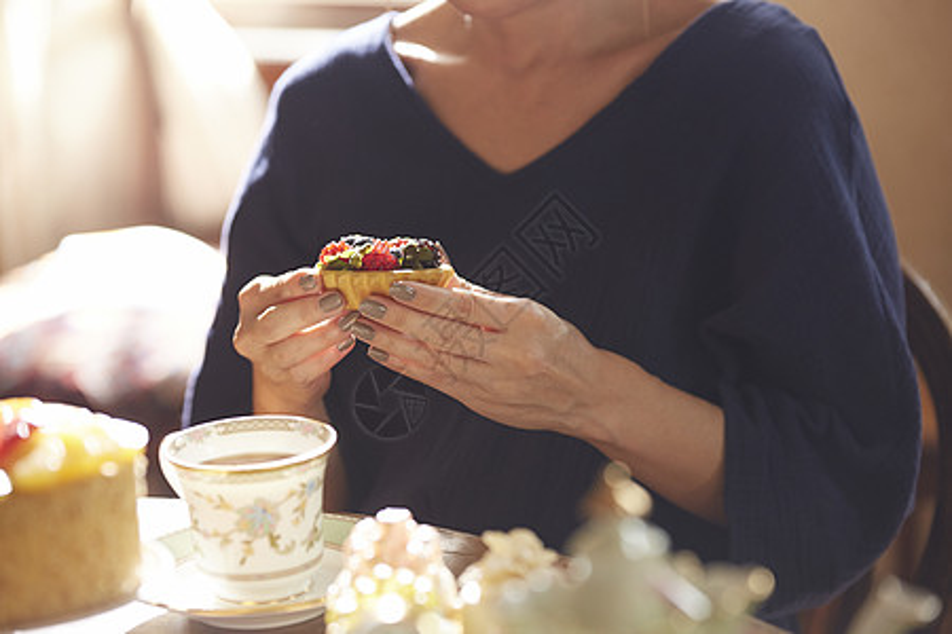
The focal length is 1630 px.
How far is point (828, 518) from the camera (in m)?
0.998
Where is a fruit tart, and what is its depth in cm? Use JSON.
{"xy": [379, 265], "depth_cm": 97.6}
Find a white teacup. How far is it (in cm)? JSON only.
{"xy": [252, 501], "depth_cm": 77.8}
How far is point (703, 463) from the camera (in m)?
0.990
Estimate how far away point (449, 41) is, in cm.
117.3
